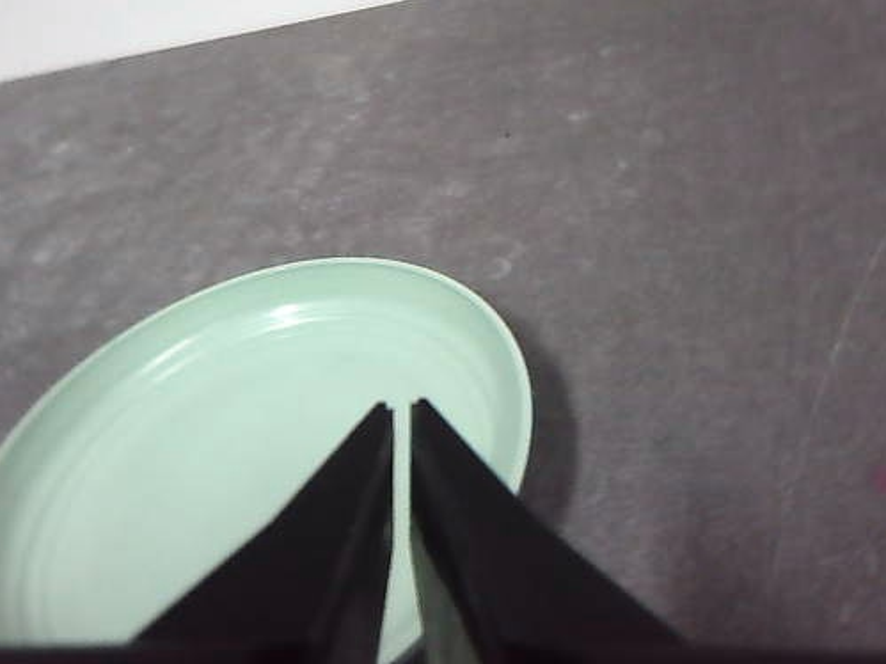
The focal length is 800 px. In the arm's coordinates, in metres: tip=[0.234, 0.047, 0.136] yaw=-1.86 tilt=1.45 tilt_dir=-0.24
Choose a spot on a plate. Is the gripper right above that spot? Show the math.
Plate: pixel (189, 469)
Where the gripper would land: below the picture
Error right in the picture ≈ -0.121 m
Error up in the picture ≈ 0.131 m
Picture right, in the arm's axes = (cos(yaw), sin(yaw)) = (cos(-1.86), sin(-1.86)) = (-0.285, -0.958)
Picture up, in the arm's axes = (-sin(yaw), cos(yaw)) = (0.958, -0.285)
Move = error right × picture right + error up × picture up = -0.121 × (-0.285, -0.958) + 0.131 × (0.958, -0.285) = (0.160, 0.079) m
New position = tip + move = (0.234, 0.047) + (0.160, 0.079) = (0.394, 0.126) m
Length of the move = √(0.160² + 0.079²) = 0.178 m
Lined up (within 0.02 m)? 0.178 ≥ 0.02, so no
